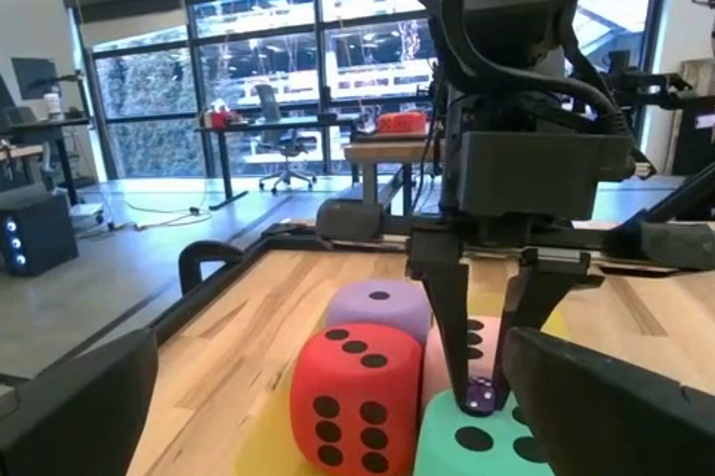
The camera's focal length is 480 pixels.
Input: vertically in the picture, does the red die near (356, 379) go down or up to reach the purple die near (388, 303)?
Output: Up.
Input: In the wrist camera image, does the red die near (356, 379) need to be moved right or left to be at the pink die near (484, 325)?
Output: Right.
Input: gripper left of the purple die near (388, 303)? Yes or no?
Output: Yes.
Input: If the gripper were moved 30 cm forward, would its fingertips stop short of the red die near (356, 379)? Yes or no?
Output: No.
Input: Would the fingertips stop short of being level with the pink die near (484, 325) if the gripper moved 40 cm the way it points? Yes or no?
Output: No.
